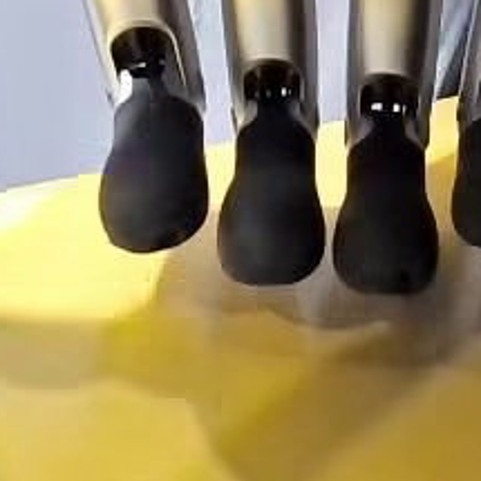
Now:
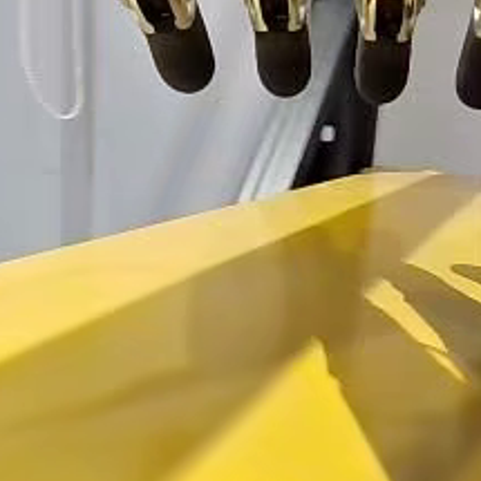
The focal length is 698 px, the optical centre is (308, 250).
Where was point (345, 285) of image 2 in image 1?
out of view
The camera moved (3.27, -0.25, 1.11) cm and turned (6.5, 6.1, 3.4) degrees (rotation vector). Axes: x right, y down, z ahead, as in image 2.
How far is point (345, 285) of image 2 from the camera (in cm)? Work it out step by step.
In image 1: out of view, so can't triangulate
Estimated depth ≈ 17.0 cm
